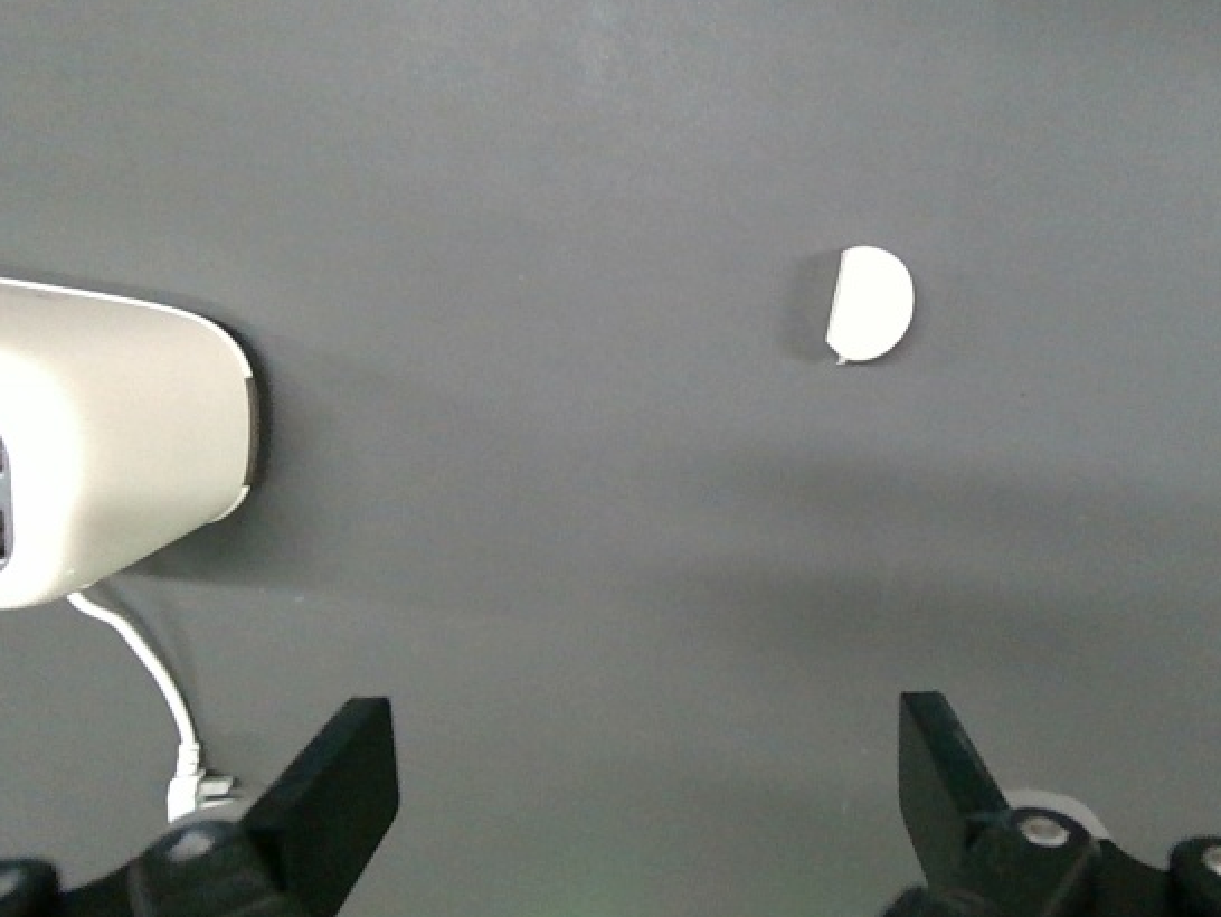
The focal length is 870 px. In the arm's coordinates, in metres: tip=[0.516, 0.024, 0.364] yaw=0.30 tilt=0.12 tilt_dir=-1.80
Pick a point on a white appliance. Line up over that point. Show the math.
White appliance: at (95, 437)
Going straight down, the gripper lands at: (725, 409)
Error right in the image ~ -0.283 m
Error up in the image ~ 0.015 m (measured in the arm's xy plane; from this camera angle, the point appears below the landing spot)
Image right, in the arm's axes = (cos(yaw), sin(yaw)) = (cos(0.30), sin(0.30)) = (0.955, 0.296)
Image up, in the arm's axes = (-sin(yaw), cos(yaw)) = (-0.296, 0.955)
Move = error right * image right + error up * image up = -0.283 * (0.955, 0.296) + 0.015 * (-0.296, 0.955) = (-0.275, -0.069) m
New position = tip + move = (0.516, 0.024) + (-0.275, -0.069) = (0.241, -0.045) m
Length of the move = sqrt((-0.275)**2 + (-0.069)**2) = 0.284 m
Lined up to begin with (within 0.02 m)? 0.284 >= 0.02, so no
